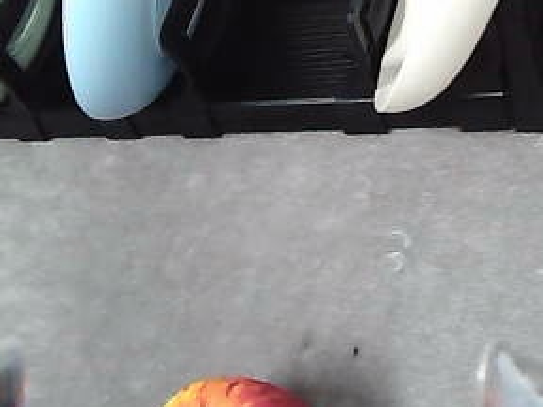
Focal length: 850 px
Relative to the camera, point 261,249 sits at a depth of 42.0 centimetres.
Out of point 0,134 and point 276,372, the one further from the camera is point 0,134.
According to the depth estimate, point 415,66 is 32.2 centimetres from the camera.
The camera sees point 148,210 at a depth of 46.5 centimetres.
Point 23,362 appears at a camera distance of 44.2 centimetres.
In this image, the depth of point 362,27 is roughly 38.8 centimetres.
